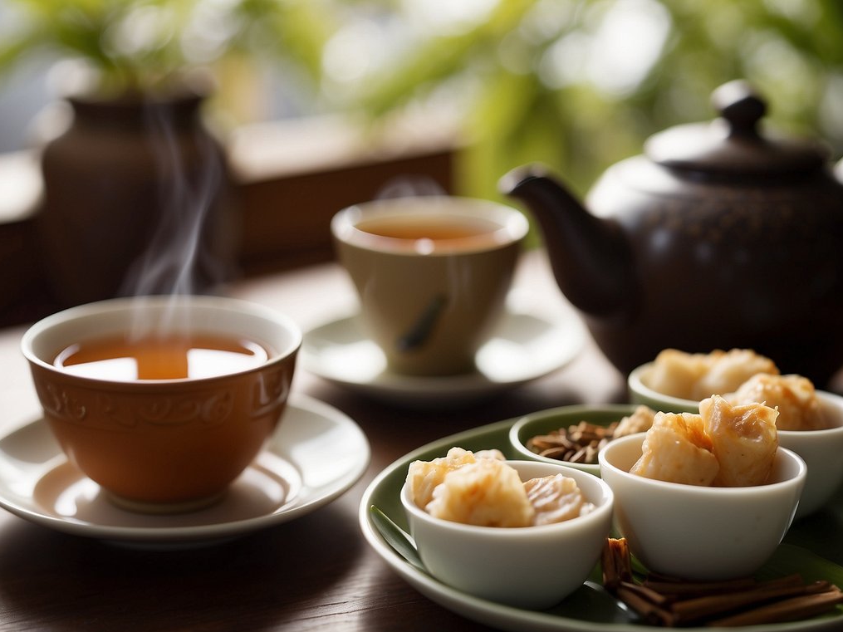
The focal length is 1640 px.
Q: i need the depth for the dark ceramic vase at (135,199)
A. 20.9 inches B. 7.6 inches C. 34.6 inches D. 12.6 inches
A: C
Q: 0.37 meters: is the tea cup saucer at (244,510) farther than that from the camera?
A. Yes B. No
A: A
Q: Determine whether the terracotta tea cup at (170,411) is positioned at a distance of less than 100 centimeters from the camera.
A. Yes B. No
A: A
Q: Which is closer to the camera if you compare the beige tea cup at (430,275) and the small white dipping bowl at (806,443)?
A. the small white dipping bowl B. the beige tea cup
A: A
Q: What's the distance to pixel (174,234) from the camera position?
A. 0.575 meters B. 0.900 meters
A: B
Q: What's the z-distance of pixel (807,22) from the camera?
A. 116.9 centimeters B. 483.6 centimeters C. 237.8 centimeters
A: A
